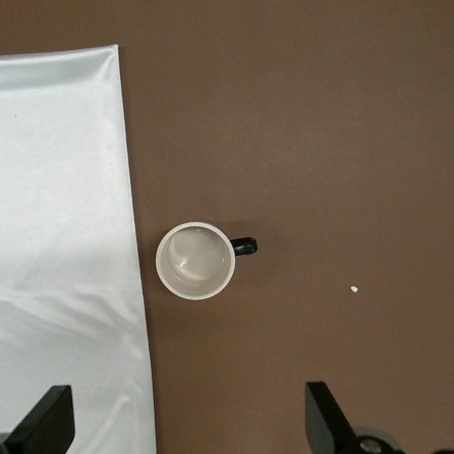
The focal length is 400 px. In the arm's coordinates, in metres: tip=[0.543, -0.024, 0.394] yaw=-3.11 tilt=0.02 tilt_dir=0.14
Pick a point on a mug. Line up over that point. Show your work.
Mug: pixel (196, 254)
Going straight down, the gripper lands at: (212, 255)
Offset right in the image ≈ -0.021 m
Offset up in the image ≈ 0.000 m
Image right, in the arm's axes = (cos(yaw), sin(yaw)) = (cos(-3.11), sin(-3.11)) = (-1.000, -0.032)
Image up, in the arm's axes = (-sin(yaw), cos(yaw)) = (0.032, -1.000)
Move = offset right × image right + offset up × image up = -0.021 × (-1.000, -0.032) + 0.000 × (0.032, -1.000) = (0.021, 0.001) m
Target = tip + move = (0.543, -0.024) + (0.021, 0.001) = (0.564, -0.023) m
Distance to move = √(0.021² + 0.001²) = 0.021 m
Lined up before moving (within 0.02 m)? 0.021 ≥ 0.02, so no
